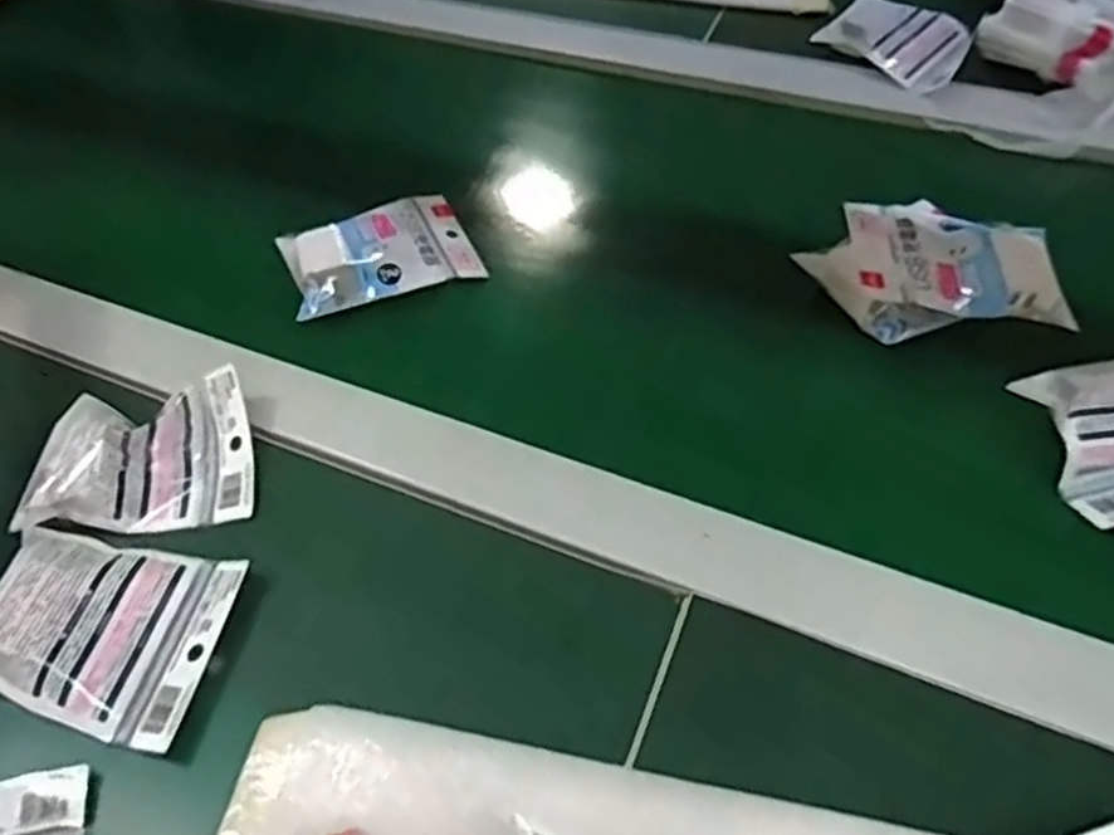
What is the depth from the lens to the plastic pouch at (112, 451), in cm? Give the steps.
Opposite edges: (10, 521), (255, 472)
Actual size across the view ~ 14.7 cm
Apparent size = sqrt((255 - 10)**2 + (521 - 472)**2) = 250 px
Focal length ~ 900 px
Distance = focal length * actual size / apparent size = 900 * 14.7 / 250 = 52.9 cm
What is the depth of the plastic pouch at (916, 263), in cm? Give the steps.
Opposite edges: (795, 264), (1047, 244)
Actual size across the view ~ 16.7 cm
Apparent size = sqrt((1047 - 795)**2 + (264 - 244)**2) = 253 px
Distance = focal length * actual size / apparent size = 900 * 16.7 / 253 = 59.4 cm
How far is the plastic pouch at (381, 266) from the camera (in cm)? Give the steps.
Opposite edges: (291, 275), (466, 233)
Actual size across the view ~ 13.2 cm
Apparent size = sqrt((466 - 291)**2 + (275 - 233)**2) = 180 px
Distance = focal length * actual size / apparent size = 900 * 13.2 / 180 = 66.0 cm
